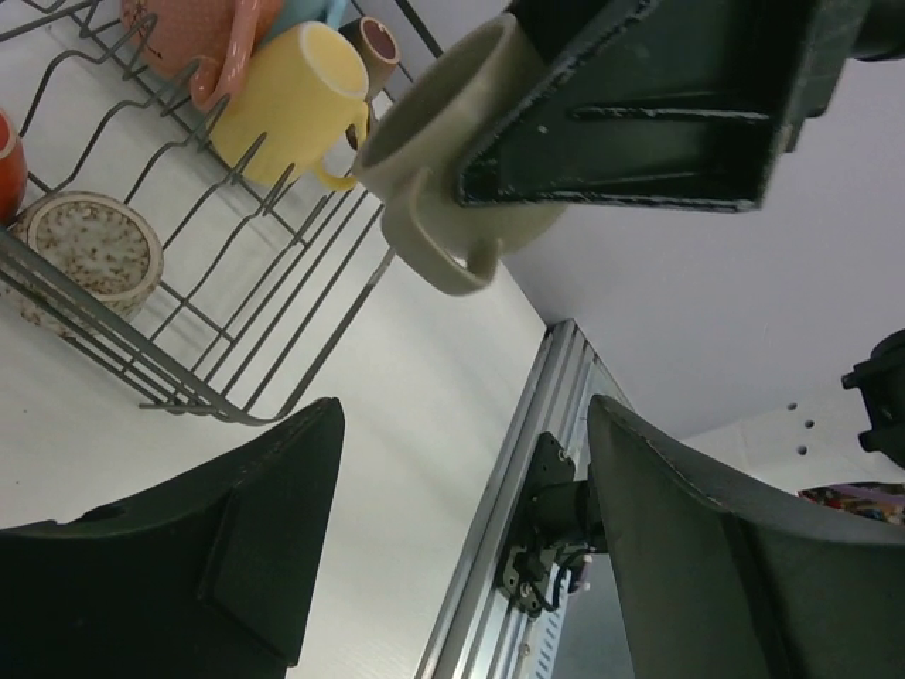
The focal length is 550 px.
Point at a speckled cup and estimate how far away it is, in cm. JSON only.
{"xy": [92, 236], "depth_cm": 28.1}
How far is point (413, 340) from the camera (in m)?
0.539
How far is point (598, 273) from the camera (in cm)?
74.3
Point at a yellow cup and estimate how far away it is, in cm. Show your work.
Pixel: (303, 95)
Edges: (286, 167), (297, 26)
Size in pixels = √((297 − 286)² + (167 − 26)²) = 141 px
Real size ≈ 9.3 cm
Distance from the camera = focal length × real size / size in pixels = 550 × 9.3 / 141 = 36.3 cm
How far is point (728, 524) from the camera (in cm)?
6.9
